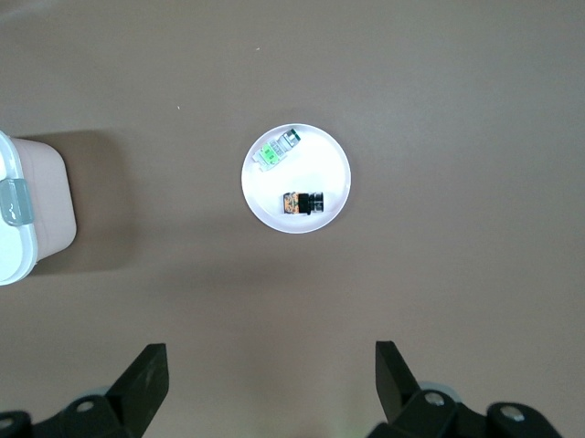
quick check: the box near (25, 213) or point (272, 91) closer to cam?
The box near (25, 213)
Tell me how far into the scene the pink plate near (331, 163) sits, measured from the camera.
60.4 cm
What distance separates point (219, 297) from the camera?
65.8 cm
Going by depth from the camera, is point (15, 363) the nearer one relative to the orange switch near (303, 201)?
No
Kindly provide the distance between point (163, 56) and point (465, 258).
62.7 cm
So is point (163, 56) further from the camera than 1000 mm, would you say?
No
